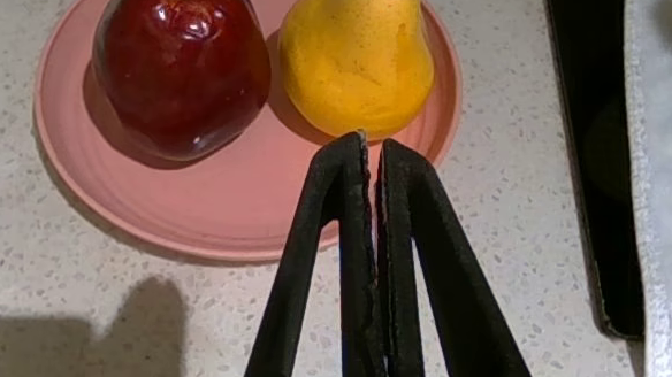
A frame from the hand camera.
> what depth is the point at [670, 225] at
Report lengths in mm.
349 millimeters
> I want to know how far the point at [558, 149] is from the camera. Report lengths in mm.
377 millimeters
> Figure out whether the point at [491, 143] or the point at [220, 264] is nearer the camera.
the point at [220, 264]
